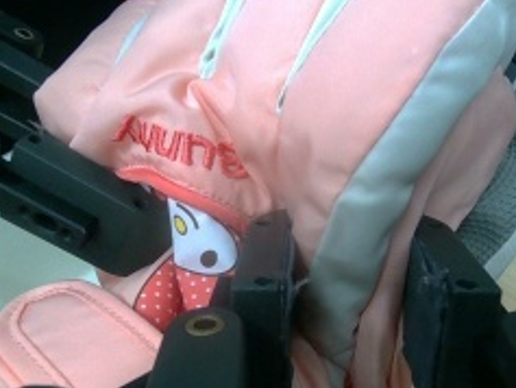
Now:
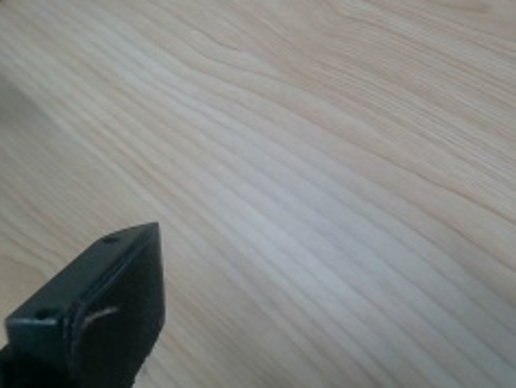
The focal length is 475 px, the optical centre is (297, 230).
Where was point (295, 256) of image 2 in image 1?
out of view
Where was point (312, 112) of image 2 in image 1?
out of view
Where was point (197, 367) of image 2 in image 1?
out of view
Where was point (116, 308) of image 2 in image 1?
on the gripper
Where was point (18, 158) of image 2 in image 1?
out of view
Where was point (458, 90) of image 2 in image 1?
out of view
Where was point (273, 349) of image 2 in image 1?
out of view
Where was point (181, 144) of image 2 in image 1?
out of view
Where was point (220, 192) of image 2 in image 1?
out of view
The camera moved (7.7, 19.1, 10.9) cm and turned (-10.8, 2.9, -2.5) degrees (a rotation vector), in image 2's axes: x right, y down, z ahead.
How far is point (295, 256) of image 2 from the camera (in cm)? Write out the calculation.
Same point in image 1: out of view, so can't triangulate
Estimated depth ≈ 15.3 cm
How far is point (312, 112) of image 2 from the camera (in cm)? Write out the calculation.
Same point in image 1: out of view, so can't triangulate
Estimated depth ≈ 18.7 cm
